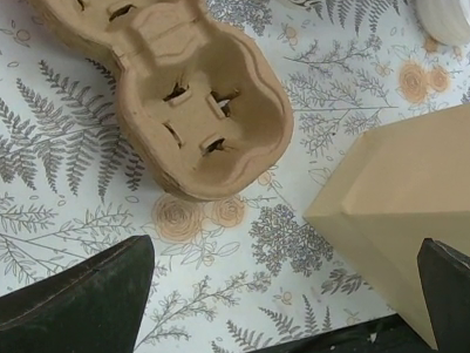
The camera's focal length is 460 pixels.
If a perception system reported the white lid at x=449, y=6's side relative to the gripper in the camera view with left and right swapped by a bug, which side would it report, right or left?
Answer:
left
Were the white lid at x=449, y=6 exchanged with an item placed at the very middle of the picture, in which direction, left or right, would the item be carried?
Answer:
right
